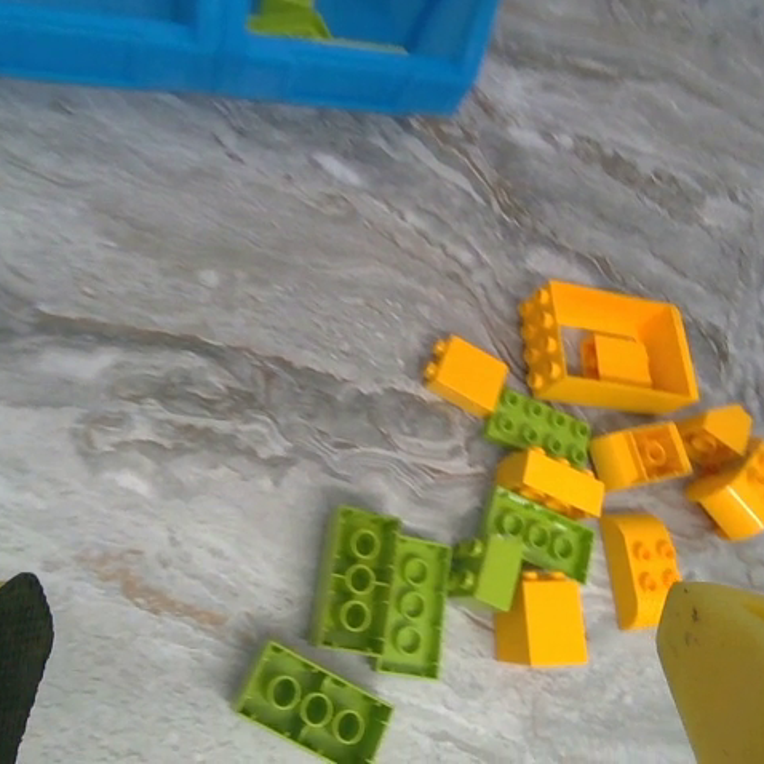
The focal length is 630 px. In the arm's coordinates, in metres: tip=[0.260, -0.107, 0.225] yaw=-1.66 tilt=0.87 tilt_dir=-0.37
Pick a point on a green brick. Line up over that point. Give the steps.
Green brick: at (315, 704)
Spot straight below the gripper: (199, 626)
Offset right in the picture: about 0.050 m
Offset up in the picture: about -0.032 m
Picture right, in the arm's axes = (cos(yaw), sin(yaw)) = (cos(-1.66), sin(-1.66)) = (-0.089, -0.996)
Picture up, in the arm's axes = (-sin(yaw), cos(yaw)) = (0.996, -0.089)
Move = offset right * picture right + offset up * picture up = 0.050 * (-0.089, -0.996) + (-0.032) * (0.996, -0.089) = (-0.036, -0.047) m
Target = tip + move = (0.260, -0.107) + (-0.036, -0.047) = (0.224, -0.154) m
Distance to move = sqrt((-0.036)^2 + (-0.047)^2) = 0.059 m
Already lined up (within 0.02 m)? 0.059 >= 0.02, so no
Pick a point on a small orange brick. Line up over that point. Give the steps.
Small orange brick: at (614, 358)
Spot straight below the gripper: (199, 626)
Offset right in the picture: about 0.237 m
Offset up in the picture: about 0.155 m
Picture right, in the arm's axes = (cos(yaw), sin(yaw)) = (cos(-1.66), sin(-1.66)) = (-0.089, -0.996)
Picture up, in the arm's axes = (-sin(yaw), cos(yaw)) = (0.996, -0.089)
Move = offset right * picture right + offset up * picture up = 0.237 * (-0.089, -0.996) + 0.155 * (0.996, -0.089) = (0.133, -0.250) m
Target = tip + move = (0.260, -0.107) + (0.133, -0.250) = (0.393, -0.357) m
Distance to move = sqrt(0.133^2 + (-0.250)^2) = 0.283 m
Already lined up (within 0.02 m)? 0.283 >= 0.02, so no
